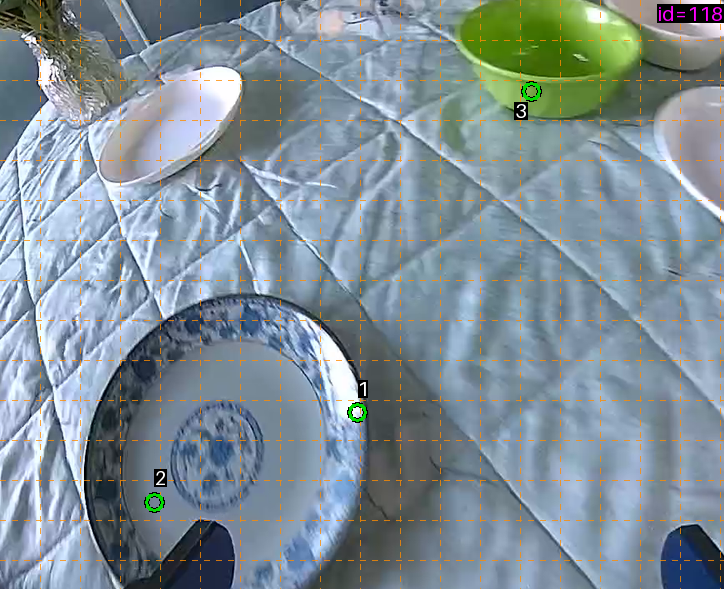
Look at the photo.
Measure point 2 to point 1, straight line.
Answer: 13.0 cm
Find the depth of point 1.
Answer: 23.6 cm
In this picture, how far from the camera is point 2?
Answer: 25.2 cm
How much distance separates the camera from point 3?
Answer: 29.4 cm
